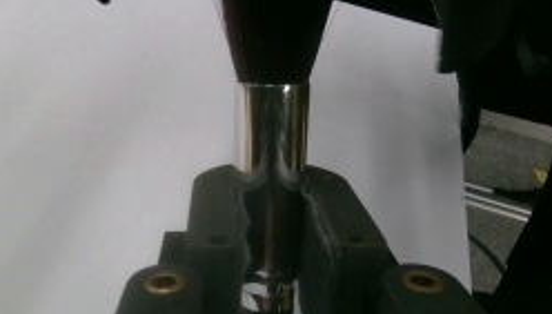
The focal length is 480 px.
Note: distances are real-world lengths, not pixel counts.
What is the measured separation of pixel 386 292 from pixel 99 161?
0.212 m

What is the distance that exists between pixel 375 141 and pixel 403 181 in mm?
34

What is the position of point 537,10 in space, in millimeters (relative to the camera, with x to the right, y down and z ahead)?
(170, -96, 341)

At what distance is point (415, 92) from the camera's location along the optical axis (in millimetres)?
367

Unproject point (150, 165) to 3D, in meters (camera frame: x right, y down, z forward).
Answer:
(-0.069, 0.005, 0.258)

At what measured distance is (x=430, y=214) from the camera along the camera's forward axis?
0.279m

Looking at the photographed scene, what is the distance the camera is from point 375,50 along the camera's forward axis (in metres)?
0.399

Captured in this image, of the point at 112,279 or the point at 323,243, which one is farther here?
the point at 112,279

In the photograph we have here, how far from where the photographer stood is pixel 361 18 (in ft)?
1.428

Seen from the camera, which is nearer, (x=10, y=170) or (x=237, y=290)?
(x=237, y=290)

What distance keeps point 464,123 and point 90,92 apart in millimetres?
249

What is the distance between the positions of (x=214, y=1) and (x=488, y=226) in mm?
999

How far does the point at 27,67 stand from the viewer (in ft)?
0.961

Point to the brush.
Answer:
(272, 121)

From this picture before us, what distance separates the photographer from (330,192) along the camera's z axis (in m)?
0.095

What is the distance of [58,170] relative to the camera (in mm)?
240

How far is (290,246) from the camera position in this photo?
0.306 ft

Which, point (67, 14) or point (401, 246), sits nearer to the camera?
point (401, 246)
